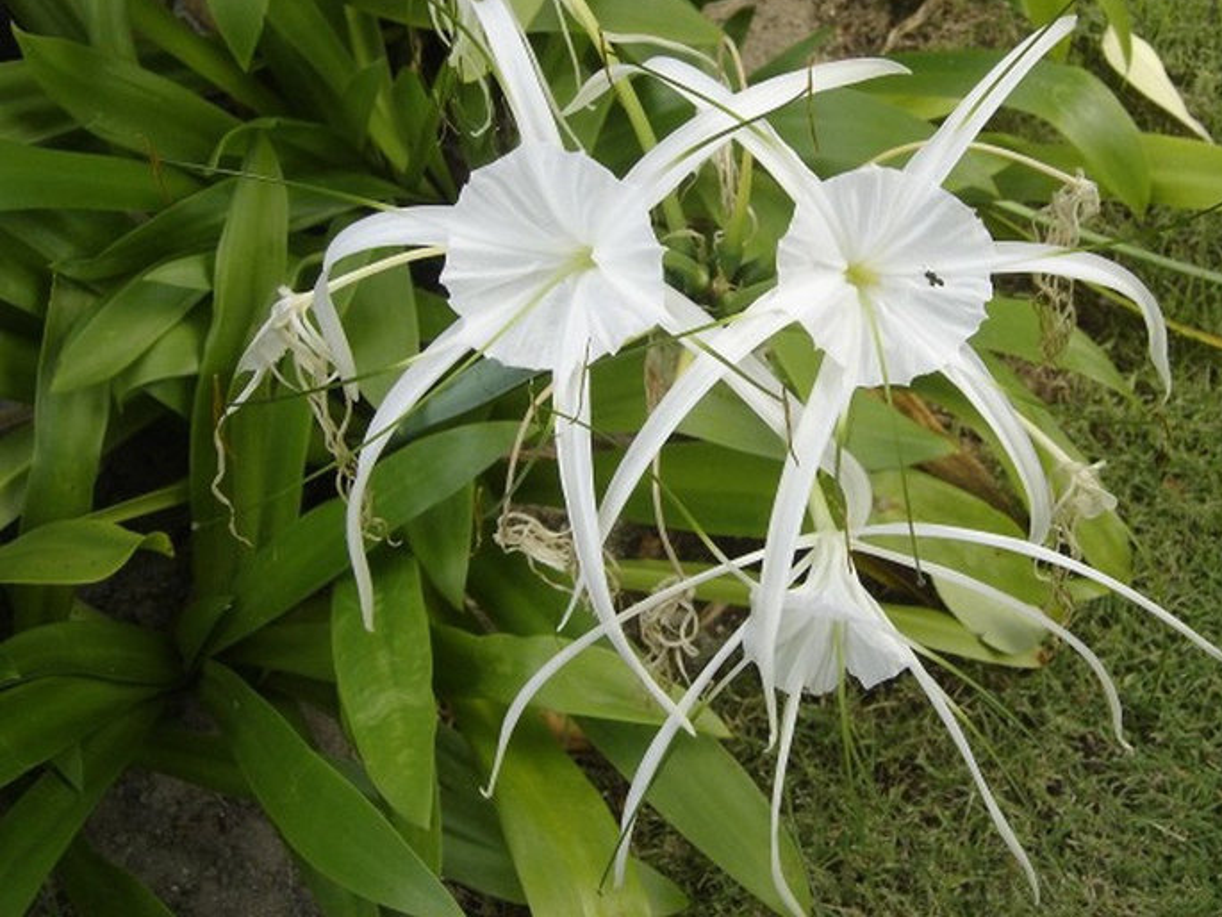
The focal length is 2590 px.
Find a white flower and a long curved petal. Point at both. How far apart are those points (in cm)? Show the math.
White flower: pixel (544, 282), depth: about 75.4 cm
Long curved petal: pixel (1051, 561), depth: about 81.0 cm
Gap across the image: about 17.6 cm
Depth gap = 81.0 - 75.4 = 5.6 cm
Distance = sqrt(gap across the image^2 + depth gap^2) = sqrt(17.6^2 + 5.6^2) = 18.5 cm
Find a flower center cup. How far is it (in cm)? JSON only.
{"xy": [887, 275], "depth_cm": 75.3}
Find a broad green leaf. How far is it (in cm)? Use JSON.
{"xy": [222, 350], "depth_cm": 109.4}
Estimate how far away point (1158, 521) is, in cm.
133.7
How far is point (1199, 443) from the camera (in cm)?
136.0
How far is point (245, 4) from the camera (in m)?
1.054
